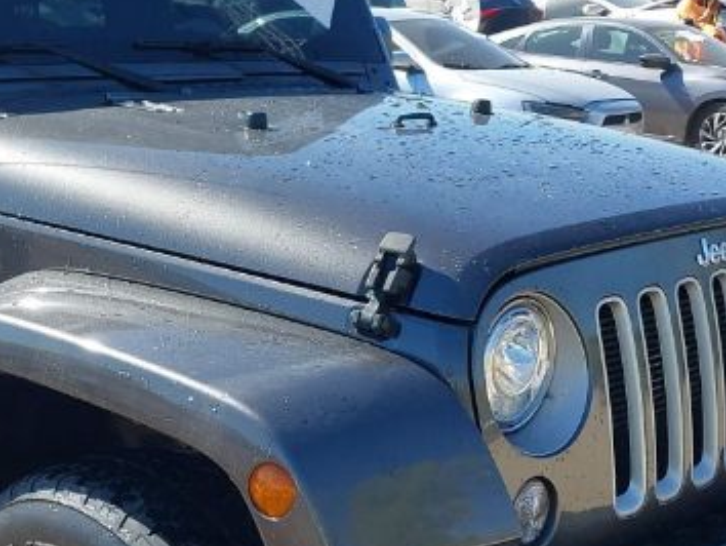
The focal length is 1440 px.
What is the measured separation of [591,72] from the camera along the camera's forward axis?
14.2 metres

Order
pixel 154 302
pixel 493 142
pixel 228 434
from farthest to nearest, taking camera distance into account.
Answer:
pixel 493 142 → pixel 154 302 → pixel 228 434

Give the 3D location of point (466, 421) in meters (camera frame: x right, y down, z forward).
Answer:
(0.15, 0.22, 2.15)

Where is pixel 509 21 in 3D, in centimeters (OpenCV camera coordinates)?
(120, -208, 1220)

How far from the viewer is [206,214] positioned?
248cm

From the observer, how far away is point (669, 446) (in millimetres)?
2509

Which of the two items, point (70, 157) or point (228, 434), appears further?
point (70, 157)

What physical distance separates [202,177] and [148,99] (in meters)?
0.75

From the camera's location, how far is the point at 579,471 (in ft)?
7.69

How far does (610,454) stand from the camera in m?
2.39

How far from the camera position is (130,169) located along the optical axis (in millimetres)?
2658

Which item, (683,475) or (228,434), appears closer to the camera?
(228,434)

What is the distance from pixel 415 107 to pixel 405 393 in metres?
1.43

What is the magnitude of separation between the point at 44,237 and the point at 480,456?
979 mm

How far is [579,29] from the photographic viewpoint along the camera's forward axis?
14.8 meters

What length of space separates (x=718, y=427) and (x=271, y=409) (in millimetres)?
939

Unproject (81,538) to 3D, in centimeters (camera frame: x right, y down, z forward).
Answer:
(-45, 43, 226)

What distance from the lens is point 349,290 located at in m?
2.31

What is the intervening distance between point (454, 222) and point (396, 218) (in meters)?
0.09

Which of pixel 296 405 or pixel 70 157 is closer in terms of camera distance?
pixel 296 405

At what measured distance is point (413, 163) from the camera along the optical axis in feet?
8.94

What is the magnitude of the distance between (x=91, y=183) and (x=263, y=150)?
13.5 inches

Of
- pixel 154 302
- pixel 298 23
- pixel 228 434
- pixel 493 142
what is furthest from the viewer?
pixel 298 23
